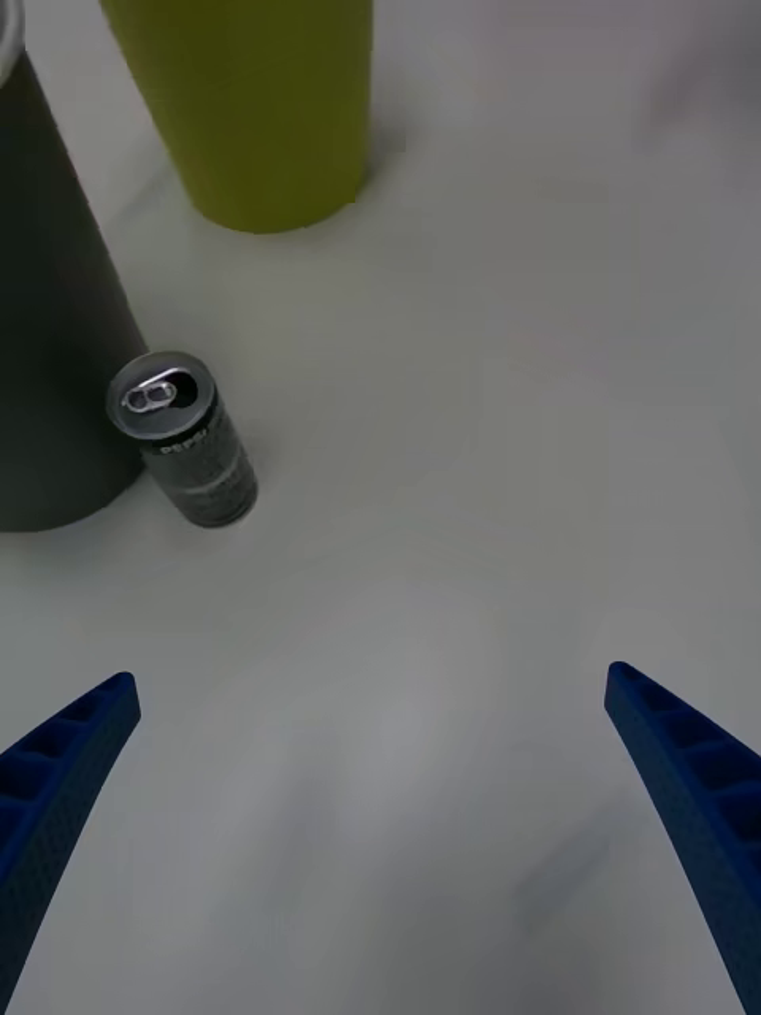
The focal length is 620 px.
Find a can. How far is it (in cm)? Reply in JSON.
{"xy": [178, 417], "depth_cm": 29.8}
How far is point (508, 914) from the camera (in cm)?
29.1
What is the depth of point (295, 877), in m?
0.301
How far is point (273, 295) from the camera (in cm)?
46.5
